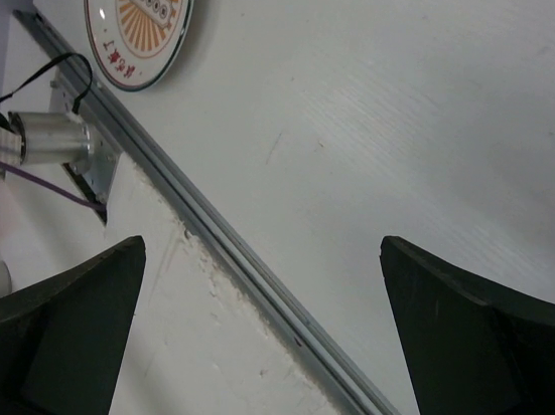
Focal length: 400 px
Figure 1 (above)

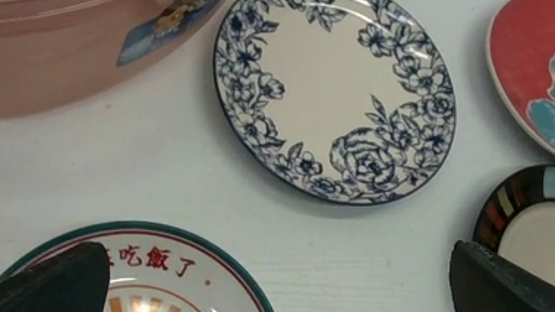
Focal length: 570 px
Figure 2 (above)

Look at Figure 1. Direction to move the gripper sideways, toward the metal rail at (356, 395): right.
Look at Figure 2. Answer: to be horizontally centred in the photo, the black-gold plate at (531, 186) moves left.
